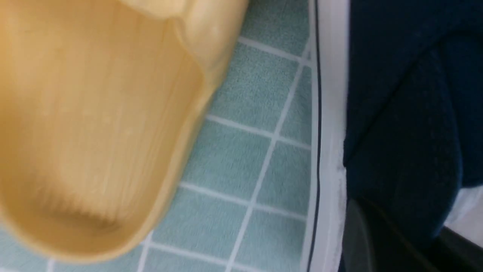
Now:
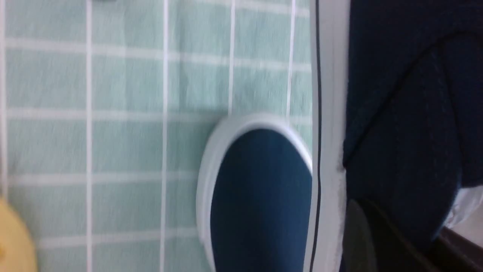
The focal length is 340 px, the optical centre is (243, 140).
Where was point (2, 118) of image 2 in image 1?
out of view
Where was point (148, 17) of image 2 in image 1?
out of view
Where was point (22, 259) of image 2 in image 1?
out of view
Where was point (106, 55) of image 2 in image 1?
out of view
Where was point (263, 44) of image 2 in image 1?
out of view
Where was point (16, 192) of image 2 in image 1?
out of view
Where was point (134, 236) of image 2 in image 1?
out of view
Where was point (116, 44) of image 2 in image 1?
out of view
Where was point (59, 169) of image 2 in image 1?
out of view
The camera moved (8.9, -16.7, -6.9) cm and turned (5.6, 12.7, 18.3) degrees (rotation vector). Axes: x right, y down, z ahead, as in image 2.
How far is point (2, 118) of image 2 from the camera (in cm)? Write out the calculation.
Match in image 1: out of view, so can't triangulate
Depth by eye ≈ 20.9 cm
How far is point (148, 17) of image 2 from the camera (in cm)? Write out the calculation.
Match in image 1: out of view, so can't triangulate
Depth by eye ≈ 23.1 cm
